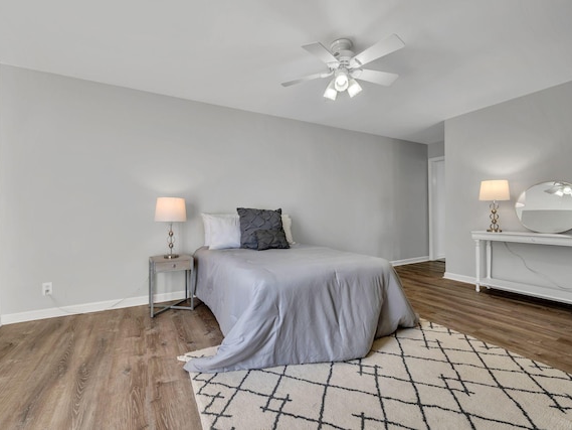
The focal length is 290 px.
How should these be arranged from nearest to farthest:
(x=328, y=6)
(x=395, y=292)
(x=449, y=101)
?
(x=328, y=6) < (x=395, y=292) < (x=449, y=101)

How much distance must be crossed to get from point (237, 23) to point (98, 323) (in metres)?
2.79

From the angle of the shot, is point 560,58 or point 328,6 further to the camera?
point 560,58

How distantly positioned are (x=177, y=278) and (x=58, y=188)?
1.50 metres

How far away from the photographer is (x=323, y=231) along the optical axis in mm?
4527

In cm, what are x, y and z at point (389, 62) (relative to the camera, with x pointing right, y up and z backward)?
(95, 140, -267)

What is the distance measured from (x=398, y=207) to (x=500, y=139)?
6.34 feet

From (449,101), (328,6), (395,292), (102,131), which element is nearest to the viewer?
(328,6)

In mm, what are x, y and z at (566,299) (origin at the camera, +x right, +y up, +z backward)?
(2840, -858, -3007)

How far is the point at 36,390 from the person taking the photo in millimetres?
1580

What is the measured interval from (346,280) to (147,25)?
2.37 metres

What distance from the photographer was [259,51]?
243 cm

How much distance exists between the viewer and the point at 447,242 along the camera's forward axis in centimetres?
439

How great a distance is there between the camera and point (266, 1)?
187cm

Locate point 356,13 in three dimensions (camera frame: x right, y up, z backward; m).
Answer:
(0.48, 1.38, -1.98)

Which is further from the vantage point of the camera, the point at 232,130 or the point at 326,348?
the point at 232,130

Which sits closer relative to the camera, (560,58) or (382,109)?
(560,58)

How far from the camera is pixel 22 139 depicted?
2.61 metres

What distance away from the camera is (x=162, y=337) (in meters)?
2.31

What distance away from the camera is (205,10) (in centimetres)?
194

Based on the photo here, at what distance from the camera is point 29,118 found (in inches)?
104

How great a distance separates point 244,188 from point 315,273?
80.2 inches

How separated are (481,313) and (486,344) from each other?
843mm
